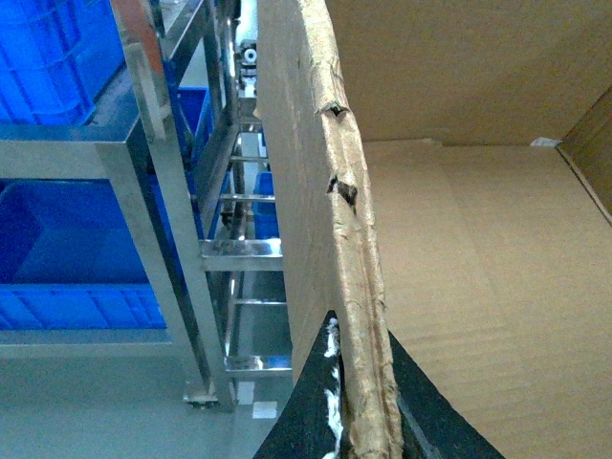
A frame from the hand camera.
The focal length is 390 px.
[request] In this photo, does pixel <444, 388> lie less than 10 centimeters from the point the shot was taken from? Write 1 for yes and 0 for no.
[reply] 0
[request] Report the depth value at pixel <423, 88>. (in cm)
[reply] about 31.4 centimeters
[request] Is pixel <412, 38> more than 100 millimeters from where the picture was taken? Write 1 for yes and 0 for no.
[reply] 1
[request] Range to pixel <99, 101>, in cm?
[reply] about 56.4 centimeters
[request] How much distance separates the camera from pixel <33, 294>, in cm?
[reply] about 75.3 centimeters
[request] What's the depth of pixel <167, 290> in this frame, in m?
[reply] about 0.701 meters
